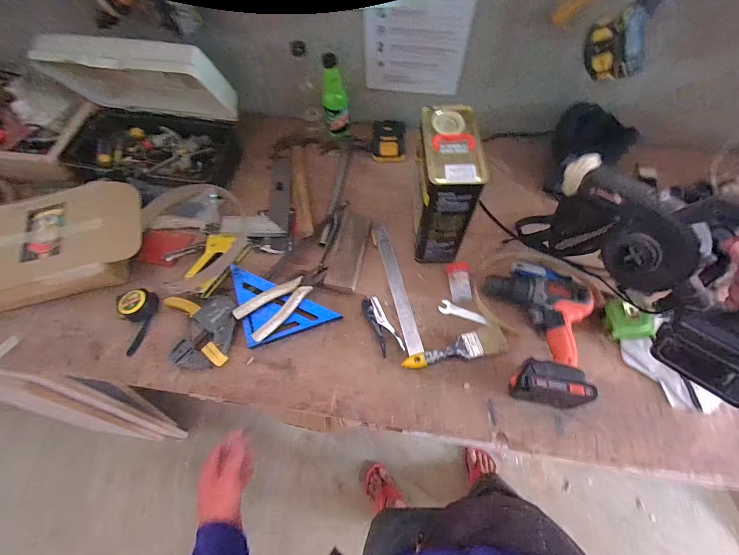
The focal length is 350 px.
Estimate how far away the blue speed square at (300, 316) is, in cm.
66.7
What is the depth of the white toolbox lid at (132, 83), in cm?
75.2
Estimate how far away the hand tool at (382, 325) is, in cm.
65.6
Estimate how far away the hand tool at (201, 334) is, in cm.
65.8
